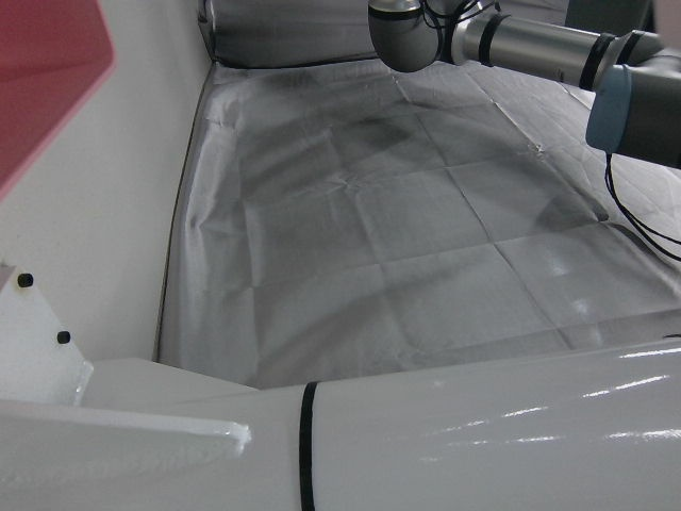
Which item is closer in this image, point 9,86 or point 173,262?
point 9,86

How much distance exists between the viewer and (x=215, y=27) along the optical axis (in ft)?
4.020

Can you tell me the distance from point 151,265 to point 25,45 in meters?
0.363

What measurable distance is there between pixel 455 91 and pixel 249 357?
2.687ft

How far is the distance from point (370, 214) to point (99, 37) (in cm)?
53.3

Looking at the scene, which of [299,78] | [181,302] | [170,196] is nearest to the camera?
[181,302]

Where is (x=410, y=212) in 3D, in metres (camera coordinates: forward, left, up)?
(0.794, -0.110, 0.069)

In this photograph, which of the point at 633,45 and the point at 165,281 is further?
the point at 633,45

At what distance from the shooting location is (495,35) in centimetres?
86.4

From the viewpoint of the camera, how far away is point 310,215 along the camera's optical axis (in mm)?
791

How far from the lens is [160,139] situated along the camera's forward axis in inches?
28.57

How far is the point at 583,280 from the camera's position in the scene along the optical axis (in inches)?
26.61

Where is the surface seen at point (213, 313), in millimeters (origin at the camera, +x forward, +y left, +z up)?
(637, 168, -76)

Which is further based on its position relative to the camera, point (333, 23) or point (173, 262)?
point (333, 23)

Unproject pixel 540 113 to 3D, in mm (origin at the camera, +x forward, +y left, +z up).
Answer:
(1033, -416, 298)

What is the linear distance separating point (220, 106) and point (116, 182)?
1.728 ft

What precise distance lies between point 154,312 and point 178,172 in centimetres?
27.3

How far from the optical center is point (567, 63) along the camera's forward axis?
81.3 cm

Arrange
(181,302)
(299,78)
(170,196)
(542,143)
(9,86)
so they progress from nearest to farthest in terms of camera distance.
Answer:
(9,86) → (181,302) → (170,196) → (542,143) → (299,78)

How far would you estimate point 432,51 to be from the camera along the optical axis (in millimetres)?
886

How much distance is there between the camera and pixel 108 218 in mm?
514

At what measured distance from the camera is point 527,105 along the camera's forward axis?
3.470ft

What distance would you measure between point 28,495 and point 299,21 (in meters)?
1.240
